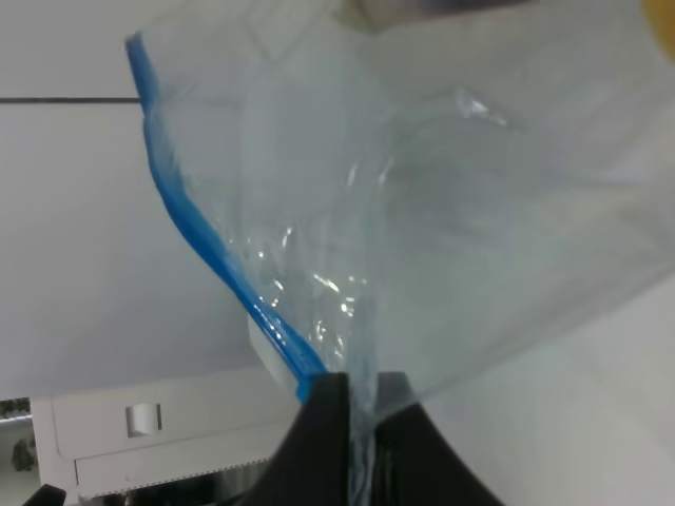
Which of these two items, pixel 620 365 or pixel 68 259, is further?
pixel 68 259

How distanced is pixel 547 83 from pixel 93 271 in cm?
59.0

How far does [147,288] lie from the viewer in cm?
77.7

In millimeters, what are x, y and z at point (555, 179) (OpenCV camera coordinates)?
(105, -37, 305)

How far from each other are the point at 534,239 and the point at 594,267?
0.038 m

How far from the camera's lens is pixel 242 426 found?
38.19 inches

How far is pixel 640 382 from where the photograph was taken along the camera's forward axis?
10.33 inches

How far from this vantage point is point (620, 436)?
0.278m

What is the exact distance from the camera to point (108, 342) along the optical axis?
2.612ft

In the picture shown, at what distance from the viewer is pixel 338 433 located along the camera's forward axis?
0.314 ft

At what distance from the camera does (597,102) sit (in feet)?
0.909

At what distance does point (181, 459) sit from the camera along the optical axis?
3.129 ft

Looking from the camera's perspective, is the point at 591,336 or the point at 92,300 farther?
the point at 92,300

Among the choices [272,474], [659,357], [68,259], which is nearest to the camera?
[272,474]

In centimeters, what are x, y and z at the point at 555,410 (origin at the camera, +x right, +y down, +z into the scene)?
(11.0, 7.7, 32.0)

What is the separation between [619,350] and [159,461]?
810mm

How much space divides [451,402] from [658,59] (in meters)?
0.243
